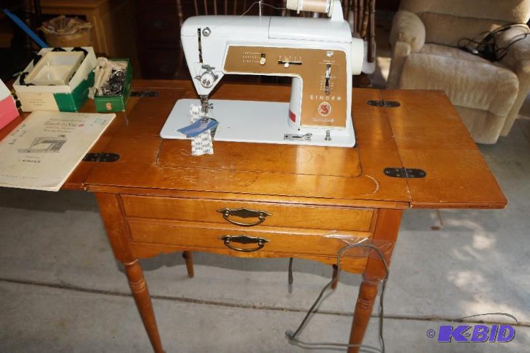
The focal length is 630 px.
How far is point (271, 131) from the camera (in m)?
1.205
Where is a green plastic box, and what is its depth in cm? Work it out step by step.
Pixel: (116, 99)
Edges: (104, 112), (132, 69)
Size in pixels = sqrt((132 - 104)^2 + (112 - 69)^2) = 51 px
Physical size ≈ 10.4 cm
Distance = focal length * physical size / size in pixels = 630 * 10.4 / 51 = 128.5 cm
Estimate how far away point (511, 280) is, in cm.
162.9
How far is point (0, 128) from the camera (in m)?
1.221
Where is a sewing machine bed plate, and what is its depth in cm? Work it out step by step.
Pixel: (250, 124)
Edges: (169, 115), (354, 136)
Size in pixels = sqrt((354 - 169)^2 + (136 - 115)^2) = 186 px
Physical size ≈ 36.2 cm
Distance = focal length * physical size / size in pixels = 630 * 36.2 / 186 = 122.6 cm
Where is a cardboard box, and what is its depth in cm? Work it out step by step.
Pixel: (57, 92)
Edges: (20, 101), (93, 73)
Size in pixels = sqrt((93 - 20)^2 + (101 - 73)^2) = 78 px
Physical size ≈ 15.8 cm
Distance = focal length * physical size / size in pixels = 630 * 15.8 / 78 = 127.6 cm
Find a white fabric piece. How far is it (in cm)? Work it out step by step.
Pixel: (201, 138)
Edges: (193, 104), (204, 154)
Size in pixels = sqrt((204 - 193)^2 + (154 - 104)^2) = 51 px
Physical size ≈ 9.4 cm
Distance = focal length * physical size / size in pixels = 630 * 9.4 / 51 = 116.1 cm
